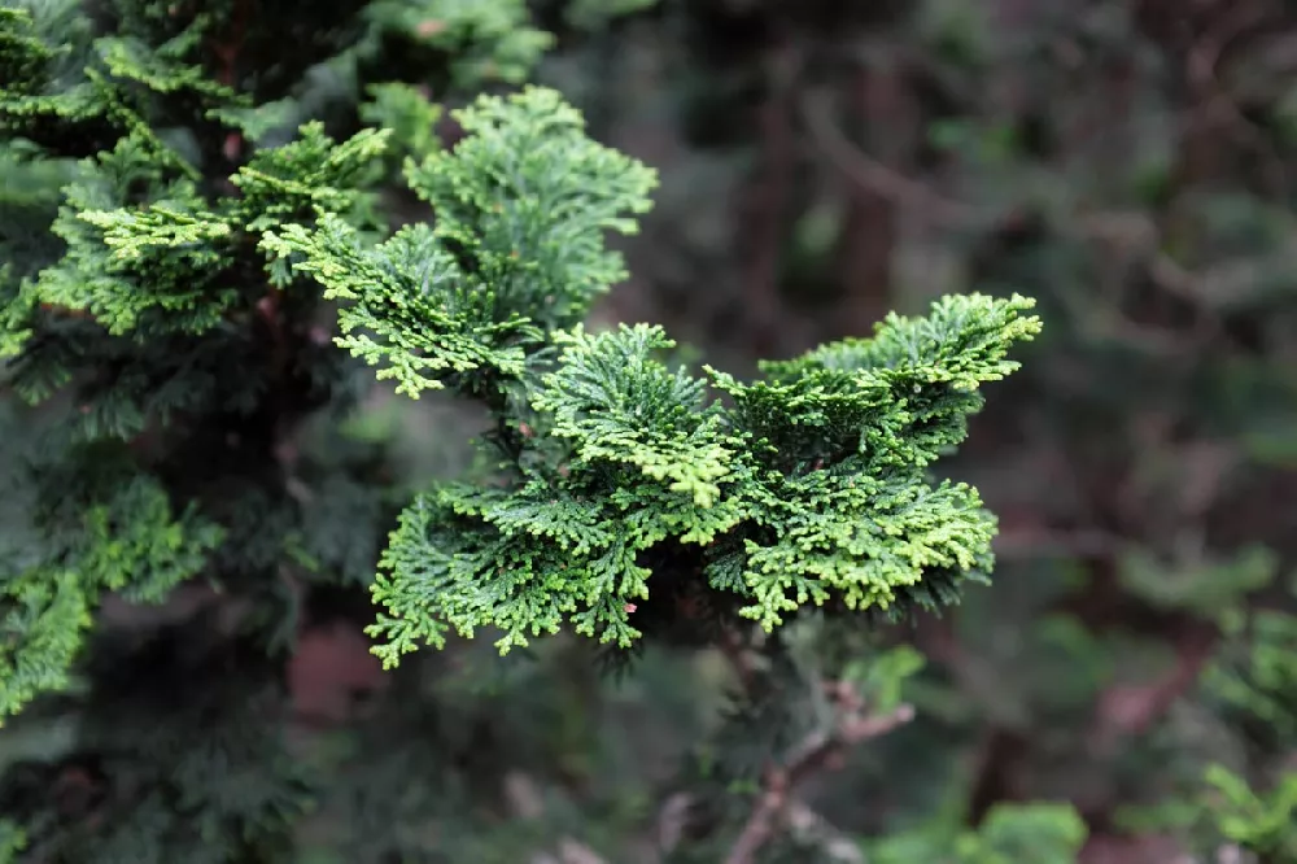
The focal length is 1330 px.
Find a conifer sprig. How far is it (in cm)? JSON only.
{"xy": [642, 415], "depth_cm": 25.0}
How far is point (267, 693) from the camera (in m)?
0.318
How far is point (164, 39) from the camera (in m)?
0.278
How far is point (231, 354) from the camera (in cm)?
28.8
